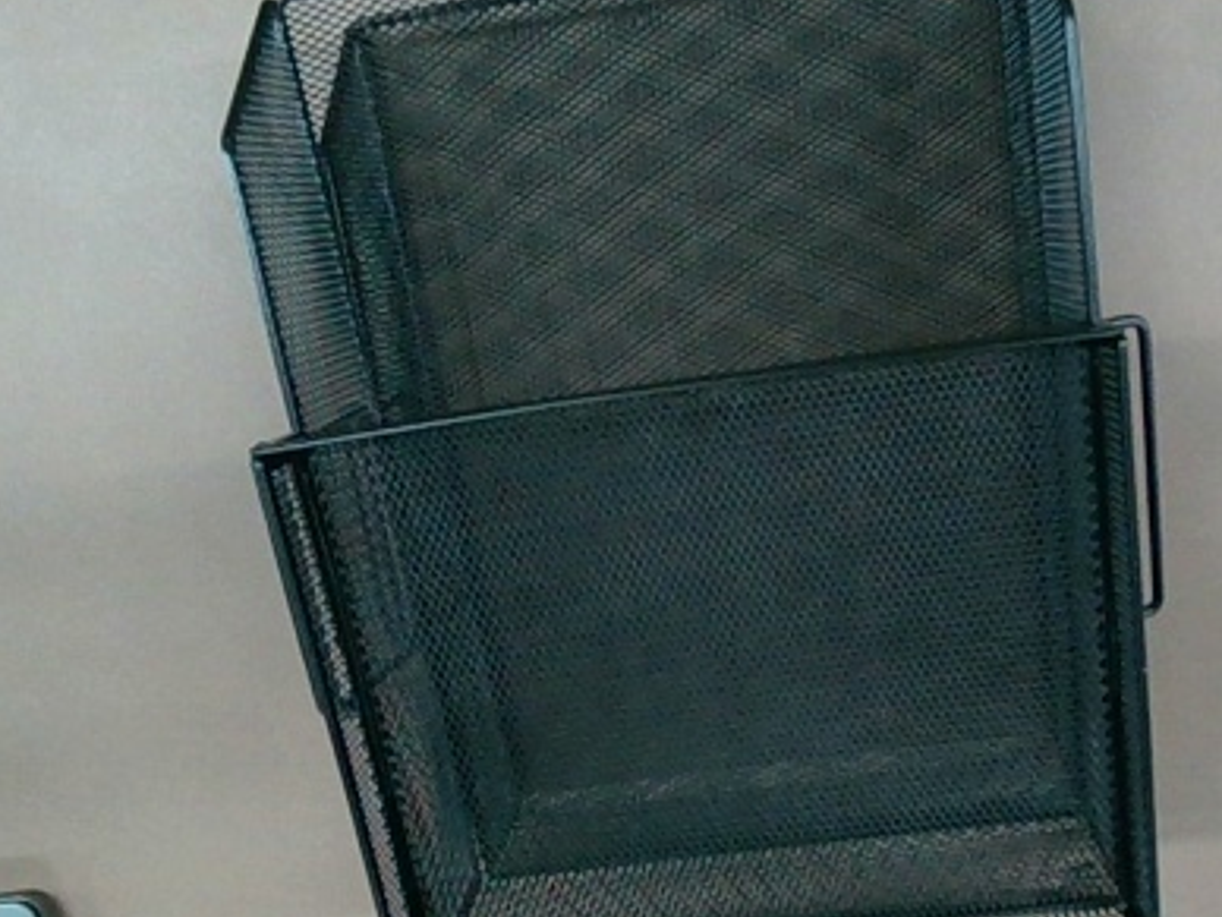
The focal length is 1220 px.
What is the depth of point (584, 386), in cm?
49.1
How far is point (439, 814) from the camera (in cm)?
43.7
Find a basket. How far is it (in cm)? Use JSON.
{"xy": [710, 543], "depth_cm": 50.4}
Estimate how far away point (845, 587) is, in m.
0.51
